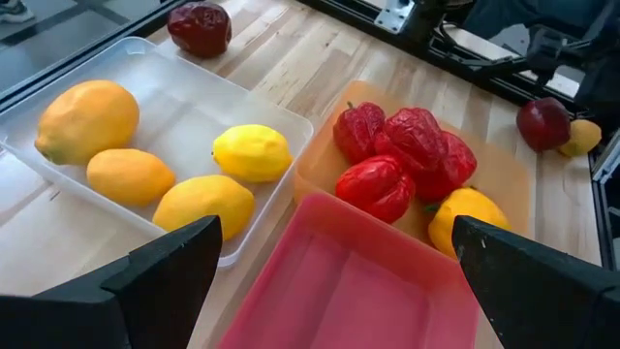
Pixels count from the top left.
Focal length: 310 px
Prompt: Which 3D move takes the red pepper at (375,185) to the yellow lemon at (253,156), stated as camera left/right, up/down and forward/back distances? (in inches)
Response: left by 4.9 inches; up by 1.2 inches; forward by 0.2 inches

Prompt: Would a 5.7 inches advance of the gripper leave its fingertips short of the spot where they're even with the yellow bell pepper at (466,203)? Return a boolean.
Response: true

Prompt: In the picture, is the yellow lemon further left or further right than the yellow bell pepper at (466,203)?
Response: left

